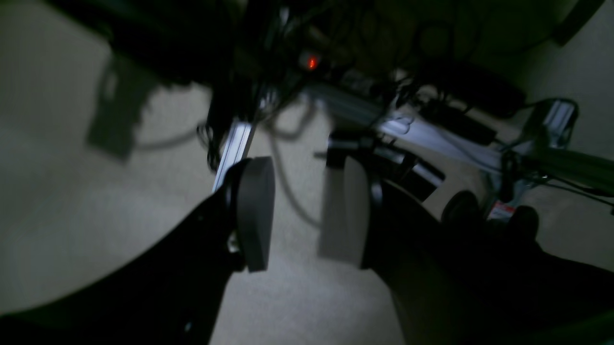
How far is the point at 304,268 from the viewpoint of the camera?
0.910 ft

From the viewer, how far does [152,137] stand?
24.3cm

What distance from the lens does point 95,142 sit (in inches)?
9.66

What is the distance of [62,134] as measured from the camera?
0.24 meters

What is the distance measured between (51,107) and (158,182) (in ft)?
0.37

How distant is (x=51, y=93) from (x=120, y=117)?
6.3 centimetres

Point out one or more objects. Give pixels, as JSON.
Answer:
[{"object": "small red light", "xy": [312, 62]}]

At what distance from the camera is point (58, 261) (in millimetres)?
287

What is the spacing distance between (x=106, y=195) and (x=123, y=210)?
0.071ft

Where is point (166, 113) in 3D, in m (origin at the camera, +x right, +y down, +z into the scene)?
(-0.128, -0.053, 0.237)

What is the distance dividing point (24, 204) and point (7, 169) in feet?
0.12

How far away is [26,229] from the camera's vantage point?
275 mm

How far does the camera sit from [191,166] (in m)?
0.25

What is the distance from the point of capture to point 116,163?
0.824ft

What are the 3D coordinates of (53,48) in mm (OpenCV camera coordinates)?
(-218, -107, 221)
